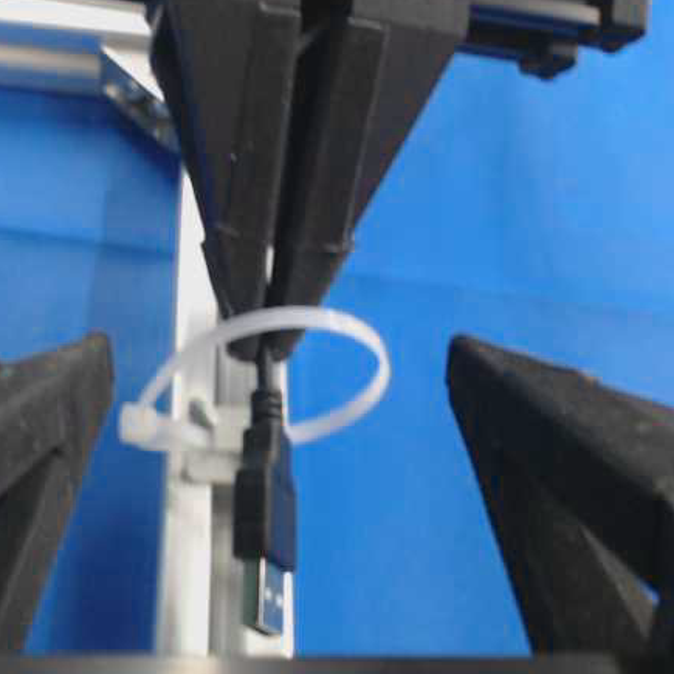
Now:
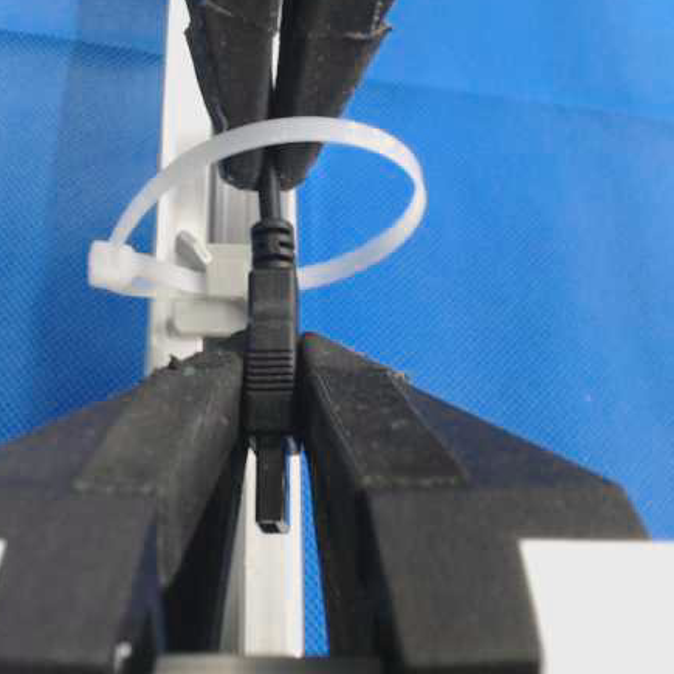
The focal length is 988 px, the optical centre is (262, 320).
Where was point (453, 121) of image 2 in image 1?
[419, 307]
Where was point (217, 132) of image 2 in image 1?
[223, 317]
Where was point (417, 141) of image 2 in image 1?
[387, 324]
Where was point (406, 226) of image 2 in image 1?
[372, 394]
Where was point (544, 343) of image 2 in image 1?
hidden
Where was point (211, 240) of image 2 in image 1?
[217, 404]
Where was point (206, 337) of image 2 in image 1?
[213, 483]
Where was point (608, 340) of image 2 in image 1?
hidden
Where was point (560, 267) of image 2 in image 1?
hidden
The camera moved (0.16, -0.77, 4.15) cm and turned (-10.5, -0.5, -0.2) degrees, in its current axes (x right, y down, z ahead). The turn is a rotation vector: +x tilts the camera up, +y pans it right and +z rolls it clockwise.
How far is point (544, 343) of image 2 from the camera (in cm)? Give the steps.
In image 1: hidden, so can't triangulate
Estimated depth ~ 23.3 cm
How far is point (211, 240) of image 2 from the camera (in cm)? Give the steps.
In image 1: (217, 404)
Lens distortion: small
Without the rotation = (217, 404) rotated by (10.5, 0.5, 0.2) degrees = (226, 222)
Parallax in y = 222 - 240 = -18 px
Pixels from centre = 222 - 320 = -98 px
Depth = (focal length * move down - pixels from centre * move ahead) / parallax = (988 * (-0.77) - (-98) * 4.15) / (-18) = (-760.76 - (-406.7)) / (-18) = -354.06 / (-18) = 19.7 cm
